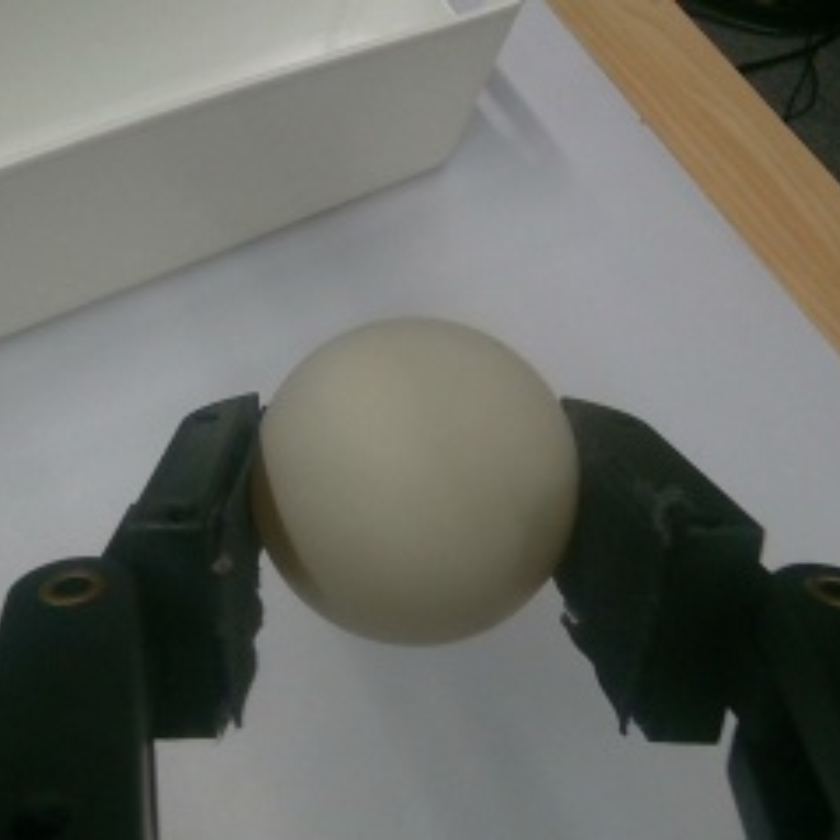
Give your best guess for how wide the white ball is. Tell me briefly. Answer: Around 1.5 in, I'd say.
